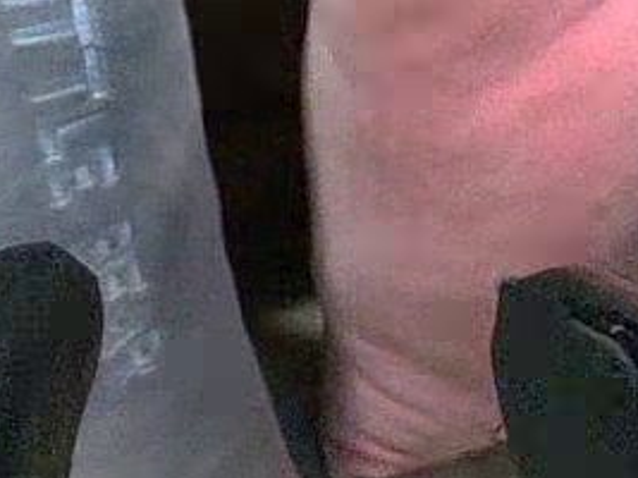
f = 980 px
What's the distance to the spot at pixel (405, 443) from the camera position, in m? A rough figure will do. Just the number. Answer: 0.49
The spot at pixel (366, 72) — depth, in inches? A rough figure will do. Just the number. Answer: 12
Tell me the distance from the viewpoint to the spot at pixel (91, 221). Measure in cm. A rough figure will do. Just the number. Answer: 28
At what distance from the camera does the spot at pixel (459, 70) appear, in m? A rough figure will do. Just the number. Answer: 0.32
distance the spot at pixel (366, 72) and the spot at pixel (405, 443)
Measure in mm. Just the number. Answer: 237
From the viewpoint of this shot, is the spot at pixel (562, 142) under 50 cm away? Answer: Yes
